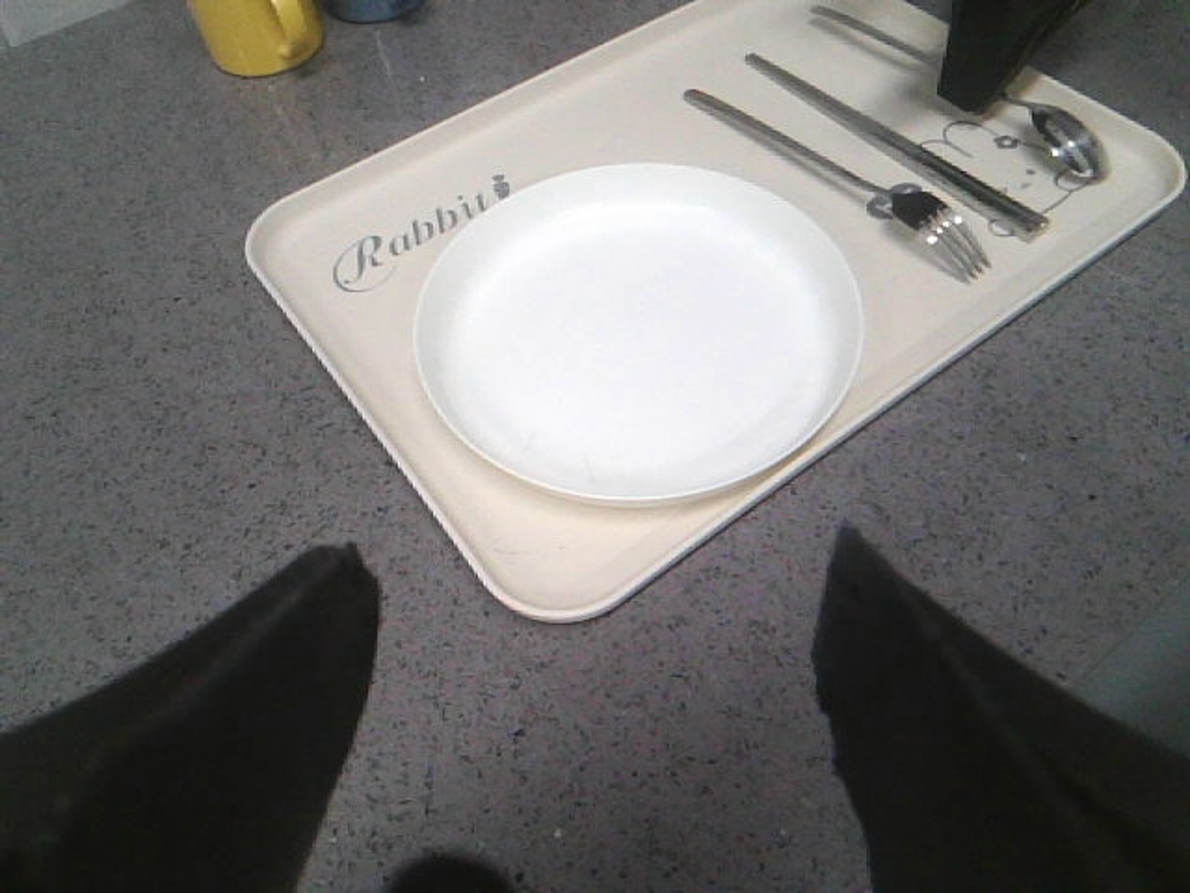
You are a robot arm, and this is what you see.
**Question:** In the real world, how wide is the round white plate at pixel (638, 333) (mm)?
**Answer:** 181

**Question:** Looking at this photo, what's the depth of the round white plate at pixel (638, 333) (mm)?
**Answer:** 390

